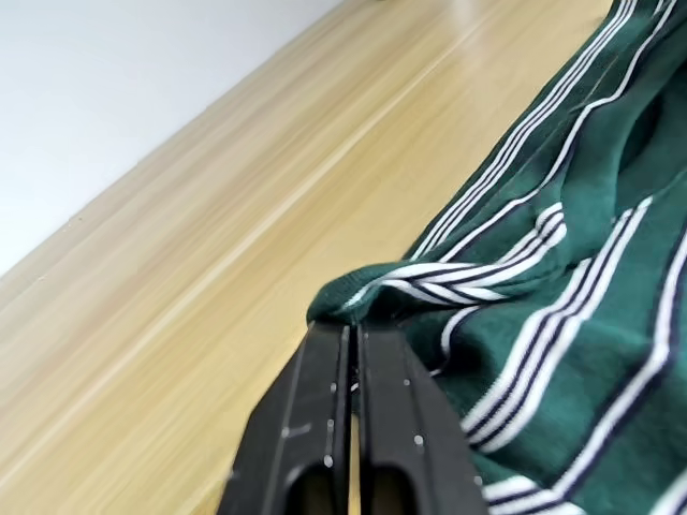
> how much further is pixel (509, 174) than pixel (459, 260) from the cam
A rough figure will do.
roughly 29 millimetres
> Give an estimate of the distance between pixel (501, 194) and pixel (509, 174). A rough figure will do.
roughly 18 millimetres
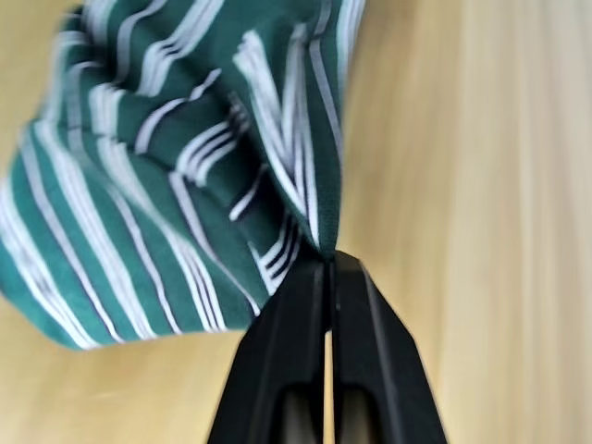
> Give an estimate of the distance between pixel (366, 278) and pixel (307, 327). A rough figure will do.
roughly 22 millimetres
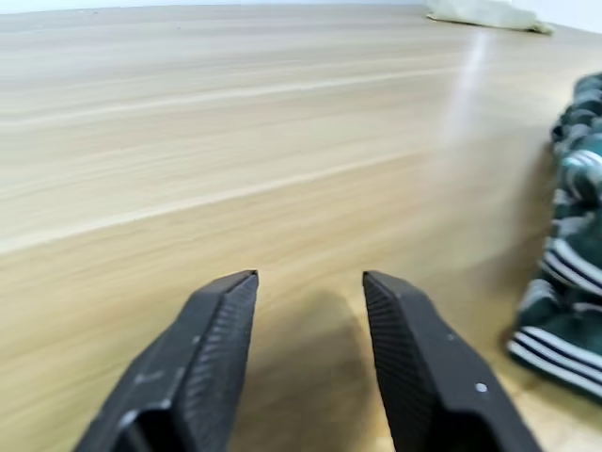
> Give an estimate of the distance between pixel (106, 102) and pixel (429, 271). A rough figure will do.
roughly 245 millimetres
